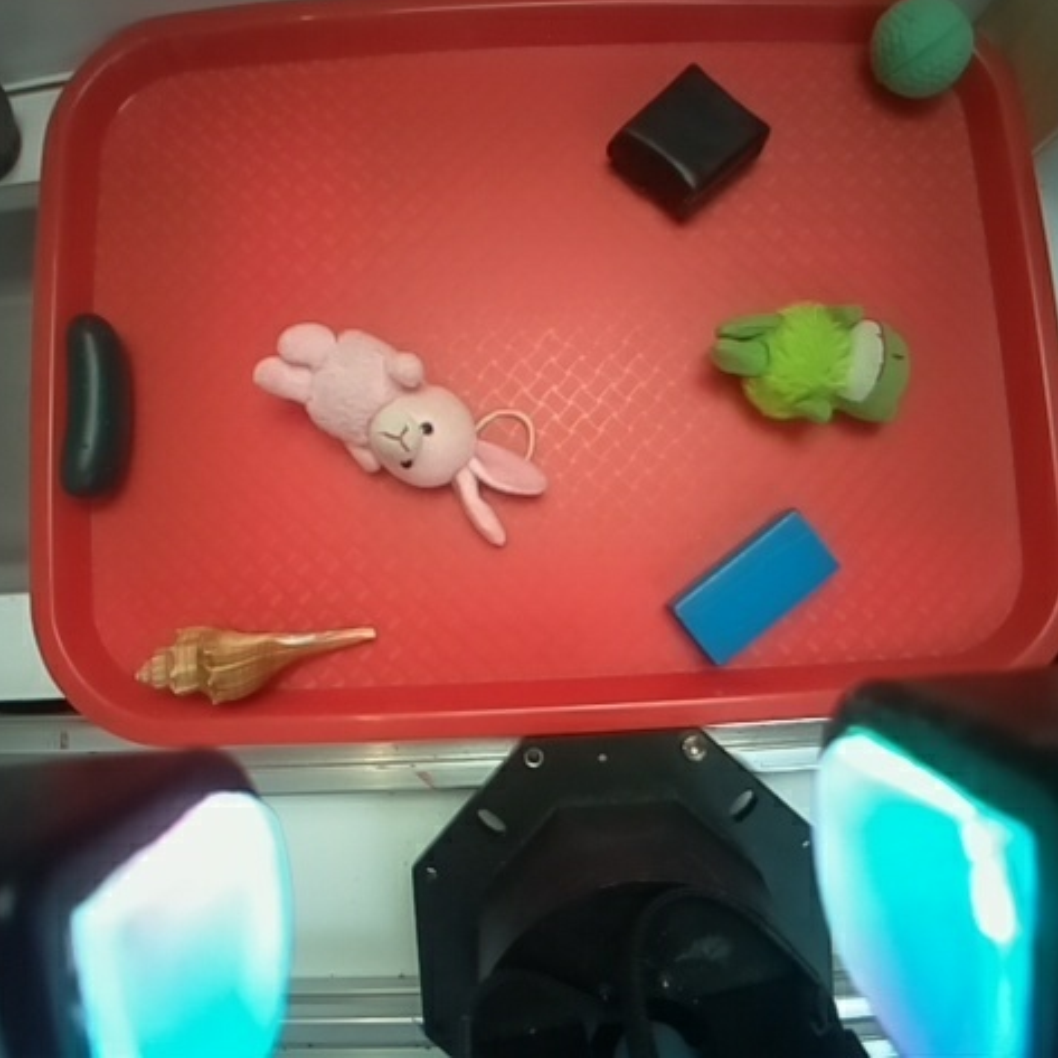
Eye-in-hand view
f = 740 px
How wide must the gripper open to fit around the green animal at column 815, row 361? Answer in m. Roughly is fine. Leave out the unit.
0.04
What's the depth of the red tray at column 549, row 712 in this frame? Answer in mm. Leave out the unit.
283
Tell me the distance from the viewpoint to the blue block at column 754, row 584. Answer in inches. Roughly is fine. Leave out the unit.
11
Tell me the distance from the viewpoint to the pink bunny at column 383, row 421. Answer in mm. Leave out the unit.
265
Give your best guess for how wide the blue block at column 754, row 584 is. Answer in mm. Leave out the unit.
31
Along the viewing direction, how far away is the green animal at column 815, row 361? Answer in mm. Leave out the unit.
265
